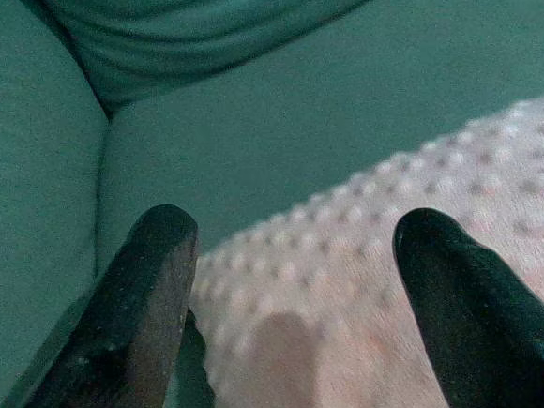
### Is the gap between the camera and the spot at column 263, row 113 smaller than 900 mm? Answer yes or no.
yes

### Let me know the depth of the spot at column 354, row 214. (Unit: mm) Reply in plain English.
It's roughly 165 mm from the lens.

### how far away is the spot at column 169, row 271 from the spot at column 194, row 141
(Unit: mm) Reply in plain English.
Just about 289 mm.

### How far is the spot at column 194, row 141 from me, looking through this camera? (Unit: mm) Reply in plain English.
353 mm.

### Give the depth of the spot at column 242, row 380 relative to the camera. (Unit: mm) Reply in plain English.
Roughly 147 mm.

### i need the depth for the spot at column 169, row 271
(Unit: mm) Reply in plain English.
Roughly 78 mm from the viewpoint.

